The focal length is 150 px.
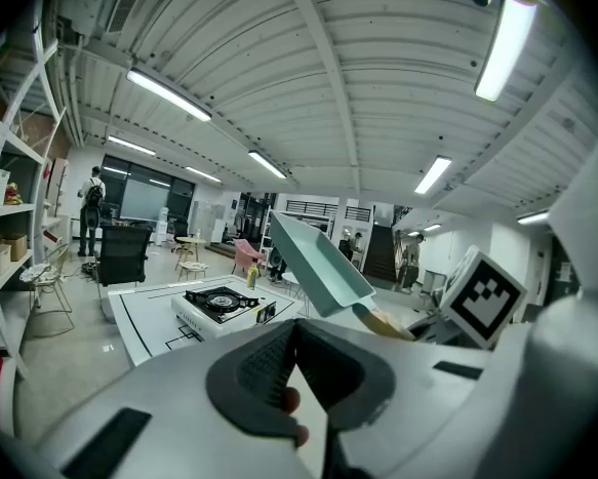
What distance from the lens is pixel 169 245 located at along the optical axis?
431.4 cm

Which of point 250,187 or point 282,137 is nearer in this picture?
point 282,137

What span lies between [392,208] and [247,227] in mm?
5147

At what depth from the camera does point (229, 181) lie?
14.679 ft

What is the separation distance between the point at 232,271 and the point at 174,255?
181.7 cm

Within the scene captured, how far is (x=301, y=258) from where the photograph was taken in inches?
9.49

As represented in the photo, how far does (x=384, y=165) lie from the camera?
2666 millimetres

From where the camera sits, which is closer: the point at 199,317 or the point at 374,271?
the point at 199,317

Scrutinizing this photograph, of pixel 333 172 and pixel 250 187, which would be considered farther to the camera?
pixel 250 187

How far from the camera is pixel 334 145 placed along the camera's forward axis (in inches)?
96.48

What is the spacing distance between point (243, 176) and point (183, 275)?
352.3cm

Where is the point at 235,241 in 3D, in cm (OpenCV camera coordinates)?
(-144.5, 4.1, 335.4)

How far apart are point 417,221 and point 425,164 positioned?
9.663 ft

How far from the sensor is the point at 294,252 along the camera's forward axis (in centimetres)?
25.2

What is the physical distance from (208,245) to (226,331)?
227.80 inches

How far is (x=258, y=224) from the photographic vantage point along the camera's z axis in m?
5.35

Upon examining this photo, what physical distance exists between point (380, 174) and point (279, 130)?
221.7 cm

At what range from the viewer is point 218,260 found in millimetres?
4266

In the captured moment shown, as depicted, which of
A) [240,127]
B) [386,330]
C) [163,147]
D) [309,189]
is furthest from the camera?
[309,189]

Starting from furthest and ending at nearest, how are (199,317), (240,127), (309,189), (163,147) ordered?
1. (309,189)
2. (163,147)
3. (240,127)
4. (199,317)

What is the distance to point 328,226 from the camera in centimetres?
391.5

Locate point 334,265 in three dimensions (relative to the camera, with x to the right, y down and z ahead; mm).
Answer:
(81, 58, 342)

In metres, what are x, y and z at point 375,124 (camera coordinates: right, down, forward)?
(1.054, -1.563, 1.731)
